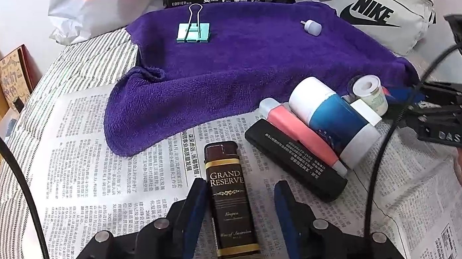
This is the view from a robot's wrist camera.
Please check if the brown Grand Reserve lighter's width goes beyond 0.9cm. Yes.
